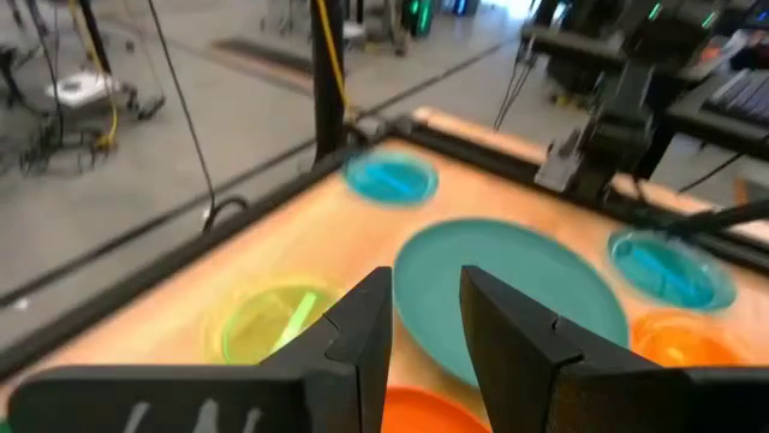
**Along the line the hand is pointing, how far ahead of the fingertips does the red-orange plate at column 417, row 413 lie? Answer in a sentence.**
The approach-axis offset between the TCP and the red-orange plate at column 417, row 413 is 15.4 cm.

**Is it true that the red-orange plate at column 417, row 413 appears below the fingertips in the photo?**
Yes.

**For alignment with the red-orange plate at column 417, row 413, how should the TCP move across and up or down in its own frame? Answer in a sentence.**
To center the red-orange plate at column 417, row 413 on the tool axis, the gripper moves 1.4 cm to the right and 20.8 cm down.

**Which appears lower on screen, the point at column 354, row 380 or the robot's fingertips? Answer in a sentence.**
The point at column 354, row 380 is lower in the photo.

